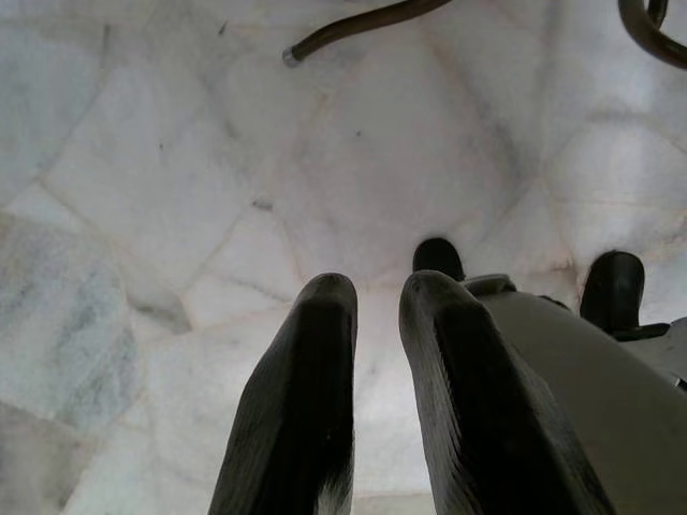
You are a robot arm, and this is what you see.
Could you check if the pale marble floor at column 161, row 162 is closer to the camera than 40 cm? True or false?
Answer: False.
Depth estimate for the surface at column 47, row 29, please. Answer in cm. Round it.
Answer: ~76 cm.
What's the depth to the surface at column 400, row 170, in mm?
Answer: ~661 mm.
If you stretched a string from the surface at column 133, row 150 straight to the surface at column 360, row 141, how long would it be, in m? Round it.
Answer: ~0.38 m.
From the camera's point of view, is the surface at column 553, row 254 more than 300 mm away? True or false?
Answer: True.
